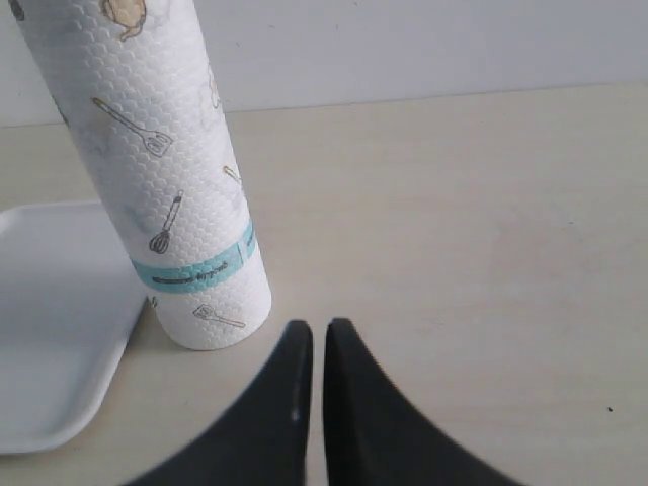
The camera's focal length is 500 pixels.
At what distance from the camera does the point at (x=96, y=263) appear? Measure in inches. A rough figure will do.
17 inches
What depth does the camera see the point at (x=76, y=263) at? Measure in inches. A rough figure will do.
17 inches
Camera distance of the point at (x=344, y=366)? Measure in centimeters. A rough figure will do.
9 centimeters
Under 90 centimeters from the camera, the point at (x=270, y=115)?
Yes
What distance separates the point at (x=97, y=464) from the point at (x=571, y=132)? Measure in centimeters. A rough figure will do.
53 centimeters
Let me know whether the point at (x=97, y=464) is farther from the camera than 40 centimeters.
No
